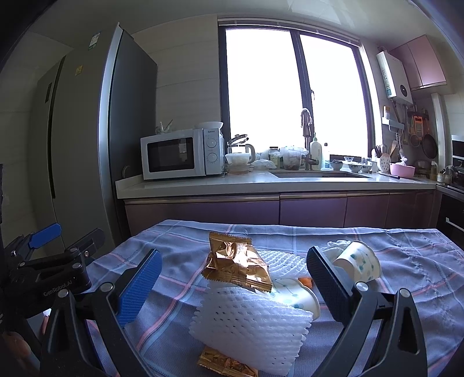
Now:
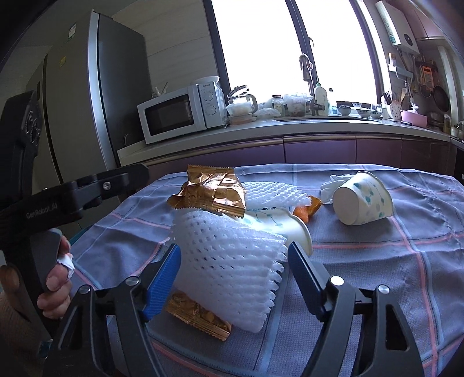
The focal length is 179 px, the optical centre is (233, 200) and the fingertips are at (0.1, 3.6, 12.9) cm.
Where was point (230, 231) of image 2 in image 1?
[272, 309]
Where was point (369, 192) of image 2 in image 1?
[362, 261]
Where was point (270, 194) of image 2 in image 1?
[285, 269]
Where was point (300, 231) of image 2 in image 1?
[310, 299]
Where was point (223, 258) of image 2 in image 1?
[263, 327]
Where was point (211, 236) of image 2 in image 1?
[253, 311]
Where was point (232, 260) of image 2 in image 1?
[272, 329]
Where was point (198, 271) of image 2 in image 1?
[235, 336]
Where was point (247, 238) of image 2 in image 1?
[287, 315]
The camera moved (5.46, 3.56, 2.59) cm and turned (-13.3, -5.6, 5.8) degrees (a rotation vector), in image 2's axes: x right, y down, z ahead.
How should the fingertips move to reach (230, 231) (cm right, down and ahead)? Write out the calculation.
In image 1: (272, 309)
Lens distortion: too large to triangulate
Estimated depth ≈ 12.2 cm
Right of the camera = (x - centre x) × depth / focal length = (230 - 233) × 12.2 / 179 = -0.2 cm
Down from the camera = (y - centre y) × depth / focal length = (231 - 200) × 12.2 / 179 = 2.1 cm
From the fingertips = (right, down, depth) - fingertips = (-0.2, 2.1, 12.2) - (0.1, 3.6, 12.9) = (-0.3, -1.5, -0.7) cm
Would closing now pinch that exact spot? maybe
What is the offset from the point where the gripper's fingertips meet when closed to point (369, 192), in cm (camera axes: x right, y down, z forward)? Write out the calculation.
In image 1: (362, 261)
Lens distortion: too large to triangulate
Estimated depth ≈ 18.2 cm
Right of the camera ≈ 17.6 cm
Down from the camera ≈ -1.1 cm
From the fingertips = (right, down, depth) - fingertips = (17.6, -1.1, 18.2) - (0.1, 3.6, 12.9) = (17.5, -4.7, 5.3) cm
Would closing now pinch that exact spot? no
